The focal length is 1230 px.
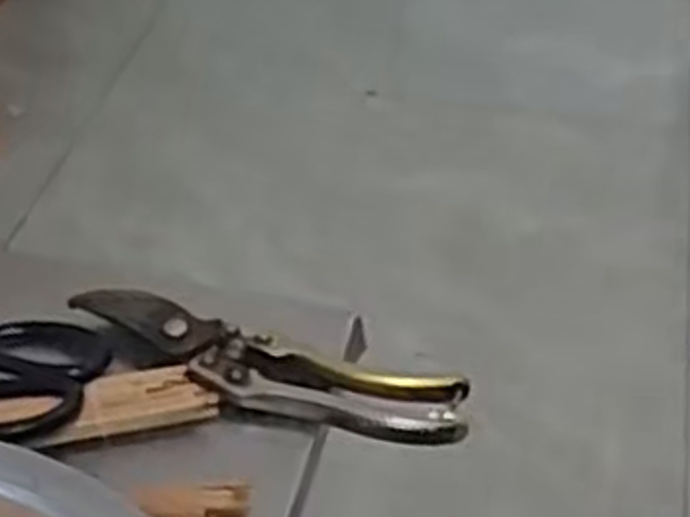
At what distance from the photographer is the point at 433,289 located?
4.769 feet

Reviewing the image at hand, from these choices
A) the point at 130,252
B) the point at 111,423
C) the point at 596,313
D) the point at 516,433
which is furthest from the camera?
the point at 130,252

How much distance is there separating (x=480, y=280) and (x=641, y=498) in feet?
1.039

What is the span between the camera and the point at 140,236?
161.0 cm

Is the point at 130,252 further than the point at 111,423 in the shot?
Yes

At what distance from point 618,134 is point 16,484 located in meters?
1.392

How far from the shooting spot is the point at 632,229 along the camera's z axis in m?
1.556

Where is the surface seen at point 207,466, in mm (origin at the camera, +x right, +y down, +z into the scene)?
(-66, 100, 594)

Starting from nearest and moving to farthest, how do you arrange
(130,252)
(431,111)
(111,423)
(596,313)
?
(111,423)
(596,313)
(130,252)
(431,111)

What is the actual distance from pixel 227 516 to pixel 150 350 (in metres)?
0.114

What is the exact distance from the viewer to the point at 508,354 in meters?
1.377

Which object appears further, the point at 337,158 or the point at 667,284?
the point at 337,158

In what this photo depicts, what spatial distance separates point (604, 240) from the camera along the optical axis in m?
1.538

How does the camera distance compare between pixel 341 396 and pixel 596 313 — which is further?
pixel 596 313

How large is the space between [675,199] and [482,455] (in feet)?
1.639

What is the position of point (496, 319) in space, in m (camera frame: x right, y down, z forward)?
(0.167, 0.068, 1.420)

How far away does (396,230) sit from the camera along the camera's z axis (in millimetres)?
1668

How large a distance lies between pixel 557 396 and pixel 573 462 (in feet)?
0.260

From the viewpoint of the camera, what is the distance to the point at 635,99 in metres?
1.806

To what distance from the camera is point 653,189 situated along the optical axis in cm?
162.1

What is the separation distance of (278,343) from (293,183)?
3.469 feet

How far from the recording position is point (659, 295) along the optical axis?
1.473 m

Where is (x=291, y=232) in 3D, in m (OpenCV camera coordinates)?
(-0.071, -0.034, 1.646)
